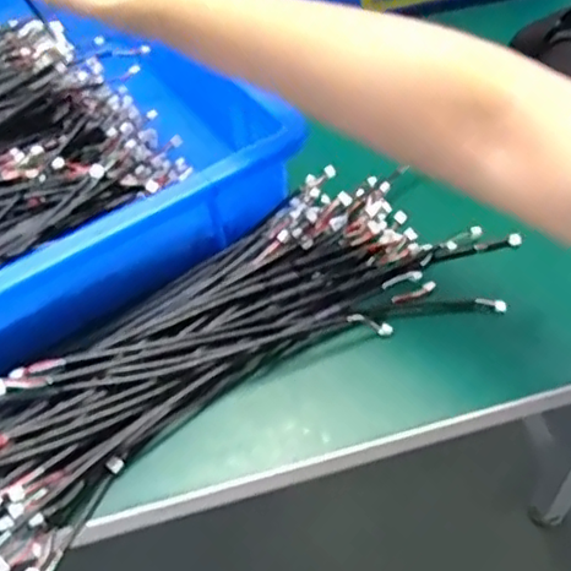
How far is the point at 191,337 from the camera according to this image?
1.289 ft

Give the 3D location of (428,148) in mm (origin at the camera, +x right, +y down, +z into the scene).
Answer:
(67, -64, 333)

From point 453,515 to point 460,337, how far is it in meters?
0.890

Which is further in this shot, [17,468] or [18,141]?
[18,141]

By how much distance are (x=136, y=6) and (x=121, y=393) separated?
0.201 metres

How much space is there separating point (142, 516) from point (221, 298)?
0.119m

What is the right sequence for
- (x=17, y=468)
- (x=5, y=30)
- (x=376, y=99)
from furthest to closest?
(x=5, y=30) → (x=17, y=468) → (x=376, y=99)

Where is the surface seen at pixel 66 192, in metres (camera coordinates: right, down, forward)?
(-0.135, -0.058, 0.454)

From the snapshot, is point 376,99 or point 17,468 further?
point 17,468

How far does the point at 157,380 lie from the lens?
15.27 inches

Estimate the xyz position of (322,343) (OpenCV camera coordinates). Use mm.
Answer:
(22, 33, 418)

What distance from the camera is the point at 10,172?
462 millimetres

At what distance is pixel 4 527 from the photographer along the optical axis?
35.5 centimetres

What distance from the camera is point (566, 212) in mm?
288

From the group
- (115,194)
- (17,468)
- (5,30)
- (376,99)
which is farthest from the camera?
(5,30)

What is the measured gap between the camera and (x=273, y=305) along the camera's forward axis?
1.360 ft

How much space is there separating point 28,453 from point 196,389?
0.285 ft

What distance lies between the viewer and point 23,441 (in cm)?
36.9

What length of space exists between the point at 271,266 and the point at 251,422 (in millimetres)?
89

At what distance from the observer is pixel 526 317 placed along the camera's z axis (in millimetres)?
416

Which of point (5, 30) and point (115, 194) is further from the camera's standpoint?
point (5, 30)

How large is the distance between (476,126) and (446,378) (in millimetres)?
156

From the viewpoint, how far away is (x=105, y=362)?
388 millimetres
